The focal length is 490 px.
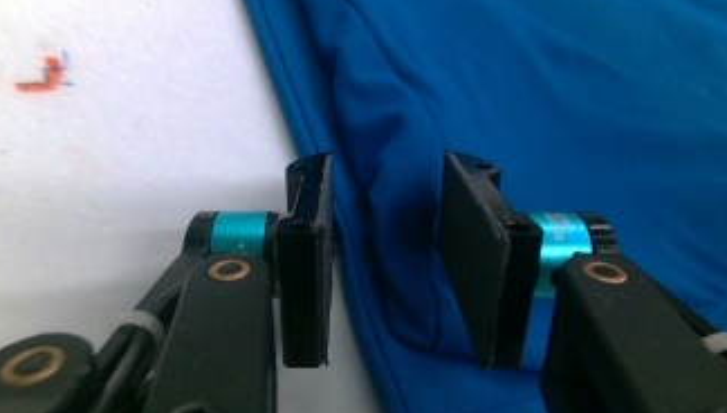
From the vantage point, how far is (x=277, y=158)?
4.67 inches

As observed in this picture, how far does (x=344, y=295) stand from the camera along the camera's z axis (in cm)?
9.9

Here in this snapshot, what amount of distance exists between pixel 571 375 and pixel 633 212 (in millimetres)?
133

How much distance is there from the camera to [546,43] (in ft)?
0.66

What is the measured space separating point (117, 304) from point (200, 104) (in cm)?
5.1

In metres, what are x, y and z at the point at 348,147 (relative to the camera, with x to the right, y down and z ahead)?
(-0.004, -0.015, 0.119)

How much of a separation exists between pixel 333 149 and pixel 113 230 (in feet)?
0.17

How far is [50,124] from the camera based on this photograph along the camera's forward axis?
0.10 m

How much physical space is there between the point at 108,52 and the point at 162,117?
0.02 m

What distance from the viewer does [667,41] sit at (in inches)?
10.44

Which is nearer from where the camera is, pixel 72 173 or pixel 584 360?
pixel 584 360

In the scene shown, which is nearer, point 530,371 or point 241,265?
point 241,265

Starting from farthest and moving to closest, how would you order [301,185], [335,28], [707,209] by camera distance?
[707,209] > [335,28] > [301,185]

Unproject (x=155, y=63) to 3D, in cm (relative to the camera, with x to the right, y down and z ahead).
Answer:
(-5.0, -3.5, 11.5)

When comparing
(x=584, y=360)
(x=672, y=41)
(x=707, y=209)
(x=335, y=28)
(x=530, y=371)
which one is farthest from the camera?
(x=672, y=41)

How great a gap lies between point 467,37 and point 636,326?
5.54 inches

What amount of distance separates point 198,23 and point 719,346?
0.13 meters

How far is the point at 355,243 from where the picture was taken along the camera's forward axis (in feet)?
0.34

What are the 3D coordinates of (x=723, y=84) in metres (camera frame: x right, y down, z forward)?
(0.198, -0.067, 0.271)

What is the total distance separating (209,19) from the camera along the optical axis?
5.09 inches

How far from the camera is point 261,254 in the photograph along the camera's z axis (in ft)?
0.26

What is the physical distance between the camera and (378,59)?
13.6cm

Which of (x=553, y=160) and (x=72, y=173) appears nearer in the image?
(x=72, y=173)
